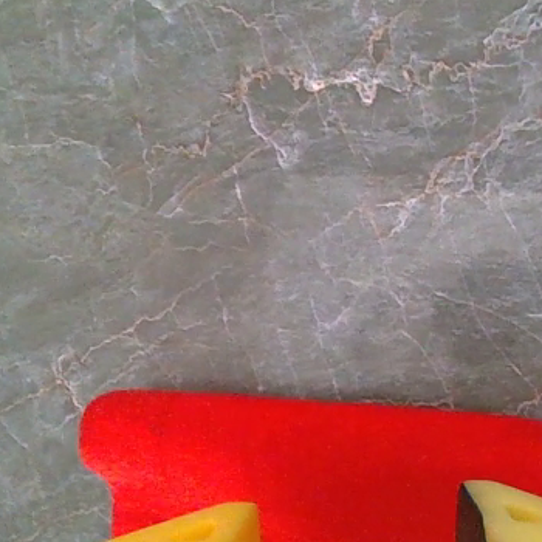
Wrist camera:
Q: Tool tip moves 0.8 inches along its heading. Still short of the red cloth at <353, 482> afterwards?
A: yep
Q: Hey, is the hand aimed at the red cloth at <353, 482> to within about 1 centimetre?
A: nope
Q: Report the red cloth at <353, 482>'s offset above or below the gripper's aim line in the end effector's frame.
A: down: 1.0 inches
